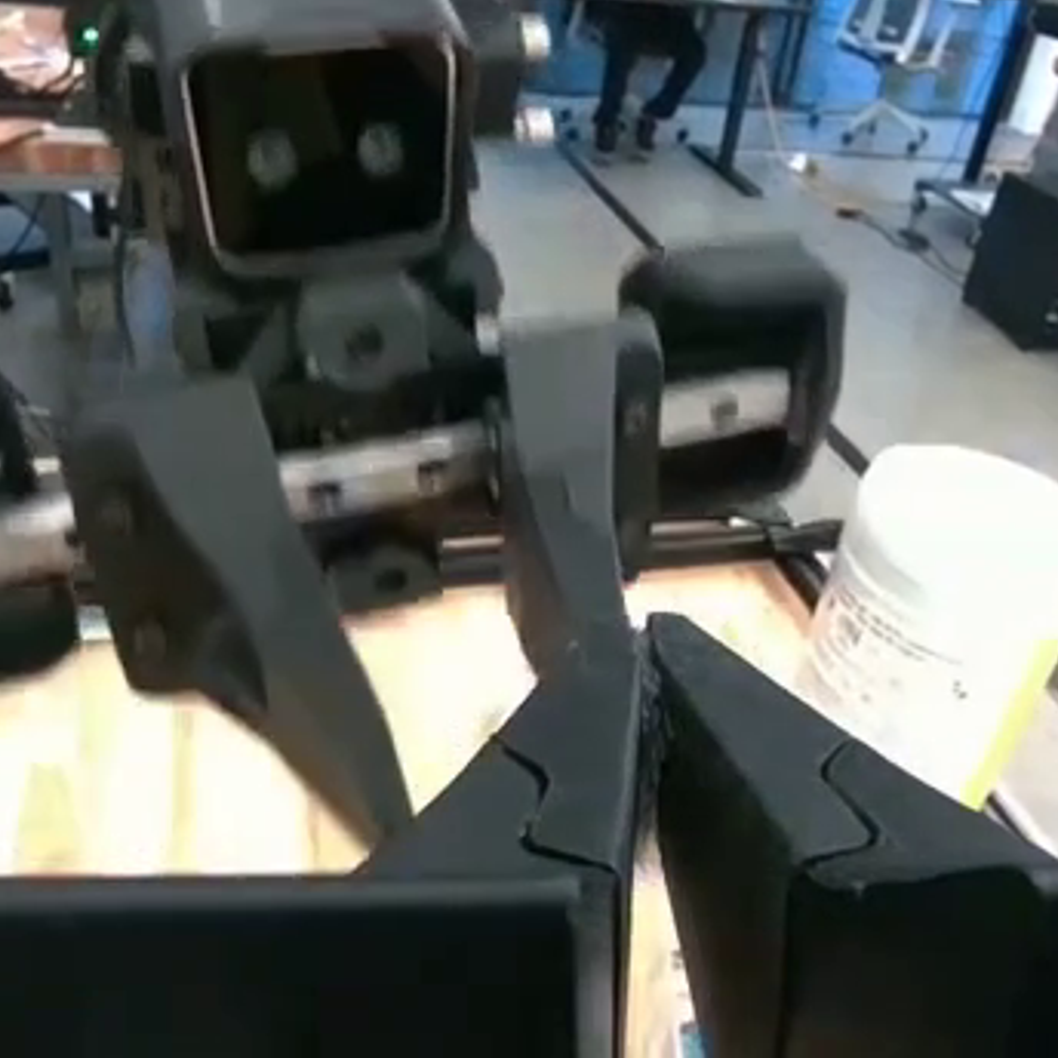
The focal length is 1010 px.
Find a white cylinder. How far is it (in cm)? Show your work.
Pixel: (951, 613)
Edges: (836, 551), (1054, 666)
Size in pixels = sqrt((1054 - 836)^2 + (666 - 551)^2) = 246 px
Actual size: about 9.9 cm
Distance from the camera = focal length * actual size / size in pixels = 1010 * 9.9 / 246 = 40.6 cm
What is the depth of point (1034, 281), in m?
3.30
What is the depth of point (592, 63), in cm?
473.2
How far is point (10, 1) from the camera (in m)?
2.08
